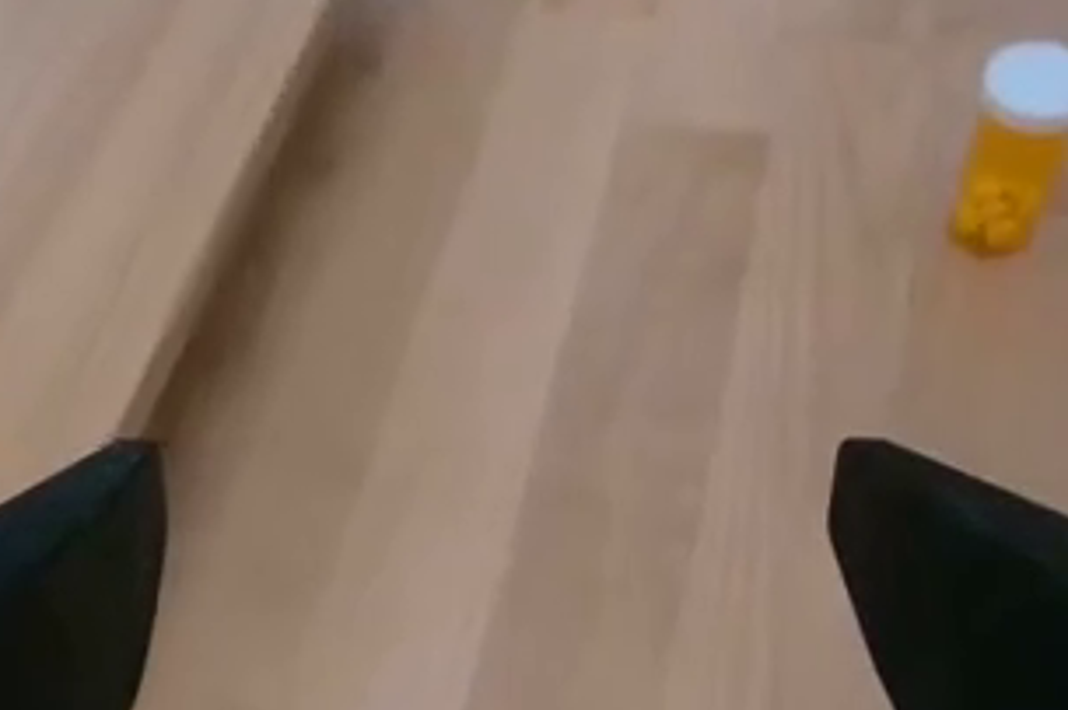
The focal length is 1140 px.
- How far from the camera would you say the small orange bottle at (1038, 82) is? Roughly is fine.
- about 28 centimeters
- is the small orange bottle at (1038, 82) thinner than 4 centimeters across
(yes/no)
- yes
